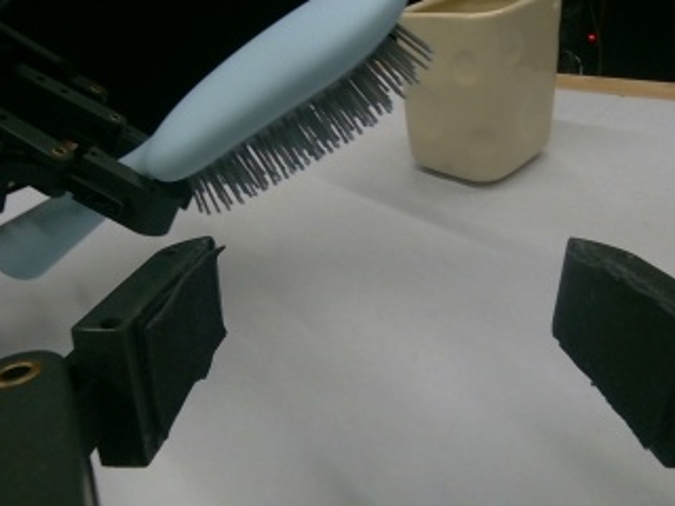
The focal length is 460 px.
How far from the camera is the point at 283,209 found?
0.331 m

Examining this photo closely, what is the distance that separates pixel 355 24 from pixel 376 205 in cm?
17.4

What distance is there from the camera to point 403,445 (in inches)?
6.64

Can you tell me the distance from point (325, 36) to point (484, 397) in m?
0.143

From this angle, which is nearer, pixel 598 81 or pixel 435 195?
pixel 435 195

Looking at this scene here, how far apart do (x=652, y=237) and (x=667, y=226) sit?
14 millimetres

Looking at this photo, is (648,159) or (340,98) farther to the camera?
(648,159)

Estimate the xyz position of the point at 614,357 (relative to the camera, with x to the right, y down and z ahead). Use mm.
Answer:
(51, 19, 83)

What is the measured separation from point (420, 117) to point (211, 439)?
231mm

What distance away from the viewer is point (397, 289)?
239 millimetres

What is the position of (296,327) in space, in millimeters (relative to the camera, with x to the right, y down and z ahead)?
(-21, 38, 231)

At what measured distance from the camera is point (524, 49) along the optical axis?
0.256 meters

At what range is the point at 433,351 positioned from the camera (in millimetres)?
201

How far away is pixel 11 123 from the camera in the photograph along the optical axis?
174 millimetres

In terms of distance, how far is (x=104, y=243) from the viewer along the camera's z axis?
1.122ft

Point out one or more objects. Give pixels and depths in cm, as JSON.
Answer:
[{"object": "cup", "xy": [481, 91], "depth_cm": 26.1}]

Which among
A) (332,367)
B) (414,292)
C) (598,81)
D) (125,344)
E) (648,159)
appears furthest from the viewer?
(598,81)

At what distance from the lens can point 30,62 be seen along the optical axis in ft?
0.690
